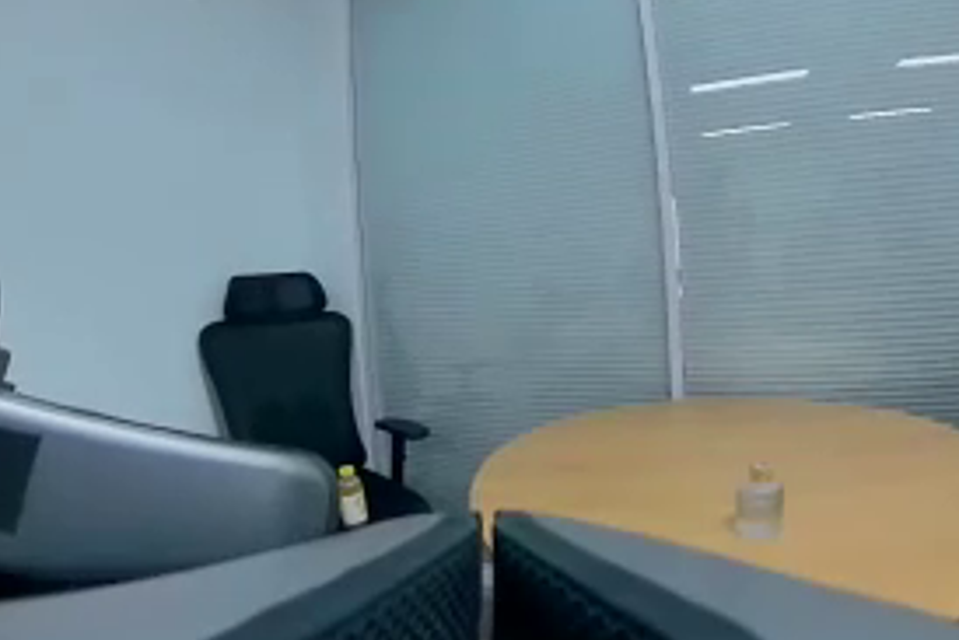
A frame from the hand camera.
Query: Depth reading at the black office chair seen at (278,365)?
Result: Approximately 165.1 cm.
